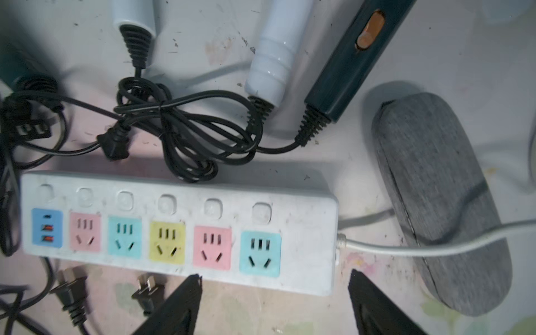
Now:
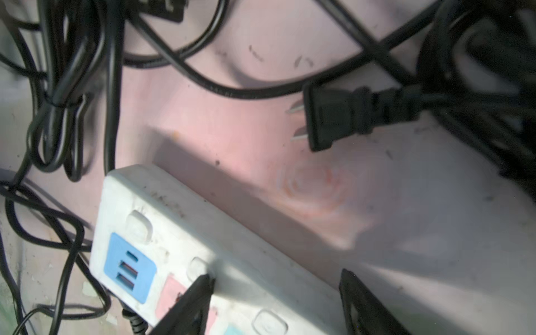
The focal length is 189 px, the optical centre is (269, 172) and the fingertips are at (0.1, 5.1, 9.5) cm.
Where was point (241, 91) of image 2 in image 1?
[84, 150]
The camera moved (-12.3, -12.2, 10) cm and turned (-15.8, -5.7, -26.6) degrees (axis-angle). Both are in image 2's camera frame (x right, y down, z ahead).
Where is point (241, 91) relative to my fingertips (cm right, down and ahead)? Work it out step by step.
In image 1: (84, 150)
Lens distortion: small
With the camera's turn undone = (84, 150) rotated by (15.8, 5.7, 26.6) degrees = (138, 17)
Parallax in x = 138 - 241 = -103 px
Pixels from centre = 138 - 269 = -131 px
Depth = (focal length * move right - pixels from centre * move ahead) / parallax = (189 * (-12.3) - (-131) * 10) / (-103) = (-2324.7 - (-1310)) / (-103) = -1014.7 / (-103) = 9.9 cm
Right of the camera ≈ -1.5 cm
Down from the camera ≈ -4.0 cm
Offset = (right, down, depth) - fingertips = (-1.5, -4.0, 9.9) - (0.1, 5.1, 9.5) = (-1.6, -9.1, 0.4) cm
Between the fingers? no
